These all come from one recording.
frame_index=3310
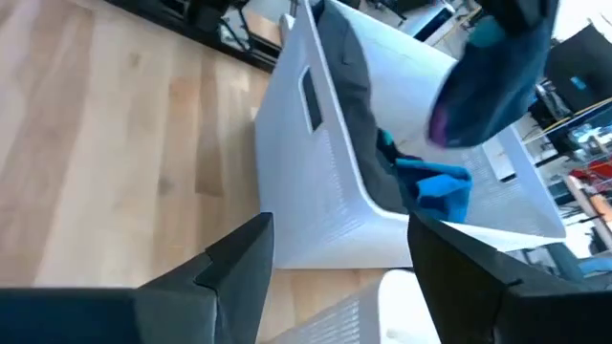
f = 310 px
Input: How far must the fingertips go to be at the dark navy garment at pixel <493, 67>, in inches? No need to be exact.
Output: 9
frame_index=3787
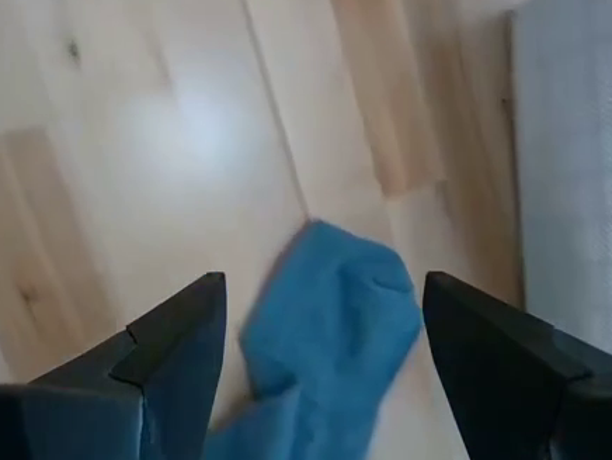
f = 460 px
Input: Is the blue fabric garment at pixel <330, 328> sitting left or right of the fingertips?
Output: right
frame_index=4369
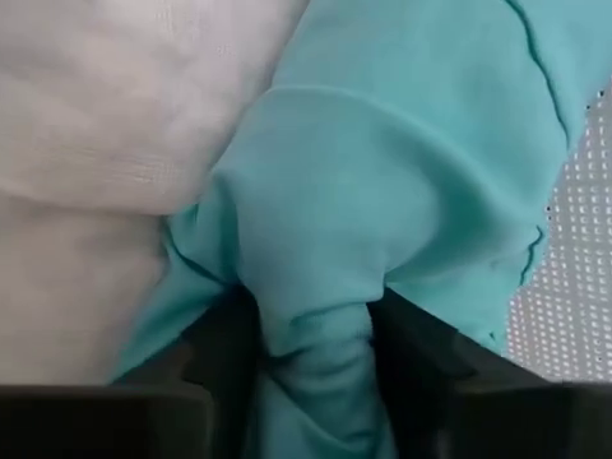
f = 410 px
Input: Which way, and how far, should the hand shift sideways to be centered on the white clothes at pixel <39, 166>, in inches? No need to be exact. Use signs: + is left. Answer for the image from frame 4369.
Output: +2
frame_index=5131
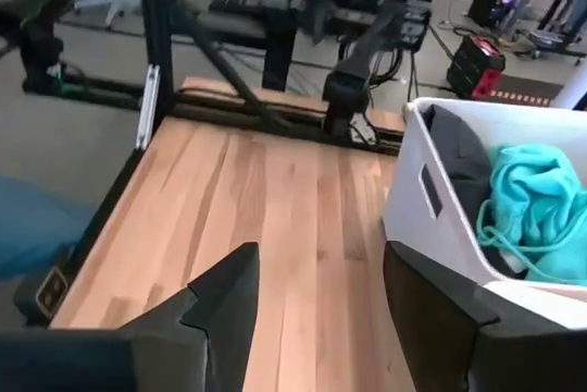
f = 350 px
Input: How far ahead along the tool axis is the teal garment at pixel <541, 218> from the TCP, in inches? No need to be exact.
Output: 10
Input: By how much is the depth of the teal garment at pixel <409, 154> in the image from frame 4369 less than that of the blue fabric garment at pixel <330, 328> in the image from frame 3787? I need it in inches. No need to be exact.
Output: 5
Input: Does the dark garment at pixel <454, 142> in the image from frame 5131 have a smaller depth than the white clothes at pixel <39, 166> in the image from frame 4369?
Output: Nope.
